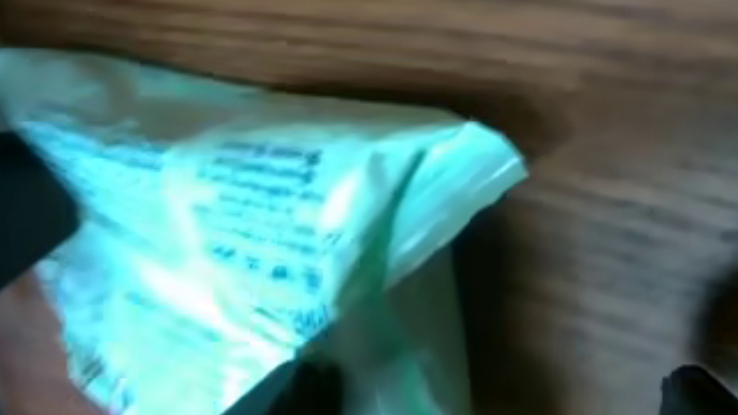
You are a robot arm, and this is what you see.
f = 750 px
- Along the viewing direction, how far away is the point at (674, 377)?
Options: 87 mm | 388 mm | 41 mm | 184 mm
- 87 mm
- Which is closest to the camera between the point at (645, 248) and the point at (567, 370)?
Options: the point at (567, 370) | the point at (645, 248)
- the point at (645, 248)
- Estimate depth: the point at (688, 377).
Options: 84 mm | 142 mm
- 84 mm
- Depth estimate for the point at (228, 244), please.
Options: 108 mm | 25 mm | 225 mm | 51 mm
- 108 mm
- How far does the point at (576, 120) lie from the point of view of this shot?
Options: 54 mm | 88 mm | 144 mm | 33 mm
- 88 mm
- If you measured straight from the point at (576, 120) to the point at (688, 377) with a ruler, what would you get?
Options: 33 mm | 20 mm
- 33 mm
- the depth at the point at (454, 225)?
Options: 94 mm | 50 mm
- 94 mm
